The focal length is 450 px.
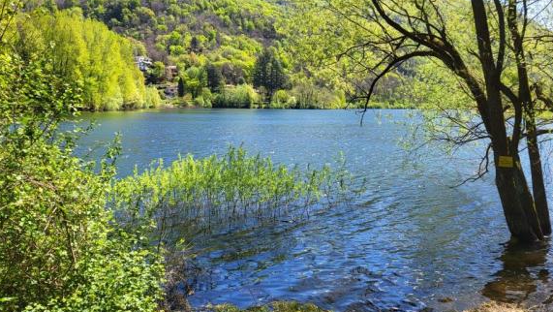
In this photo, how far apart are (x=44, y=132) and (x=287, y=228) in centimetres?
1106

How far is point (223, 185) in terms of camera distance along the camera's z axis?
1665cm

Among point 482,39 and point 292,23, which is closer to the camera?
point 482,39

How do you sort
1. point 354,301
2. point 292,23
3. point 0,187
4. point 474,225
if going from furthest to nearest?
1. point 474,225
2. point 292,23
3. point 354,301
4. point 0,187

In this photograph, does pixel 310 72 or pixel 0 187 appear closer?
pixel 0 187

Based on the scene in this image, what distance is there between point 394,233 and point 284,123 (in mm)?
56936

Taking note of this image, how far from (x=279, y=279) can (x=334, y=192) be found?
10.9 metres

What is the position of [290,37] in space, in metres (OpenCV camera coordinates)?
(0.44, -3.84, 14.48)

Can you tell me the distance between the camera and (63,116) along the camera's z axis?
6.20 m

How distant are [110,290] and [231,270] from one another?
20.9ft

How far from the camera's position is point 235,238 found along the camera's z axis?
14.8 m

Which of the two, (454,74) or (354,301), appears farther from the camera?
(454,74)

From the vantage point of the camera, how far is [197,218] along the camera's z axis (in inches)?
657

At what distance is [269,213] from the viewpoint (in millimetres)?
17778

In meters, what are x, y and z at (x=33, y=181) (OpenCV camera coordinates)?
(-2.69, 0.28, 4.92)

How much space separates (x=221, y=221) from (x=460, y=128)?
8.97 meters

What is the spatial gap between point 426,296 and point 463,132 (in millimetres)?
6661

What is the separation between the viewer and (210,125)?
207 feet

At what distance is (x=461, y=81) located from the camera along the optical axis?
45.2ft

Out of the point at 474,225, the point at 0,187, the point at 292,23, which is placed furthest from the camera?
the point at 474,225

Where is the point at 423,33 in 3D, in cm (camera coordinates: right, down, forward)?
(394, -328, 1199)

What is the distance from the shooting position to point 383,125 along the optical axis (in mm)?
70293

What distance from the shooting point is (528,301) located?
31.7ft
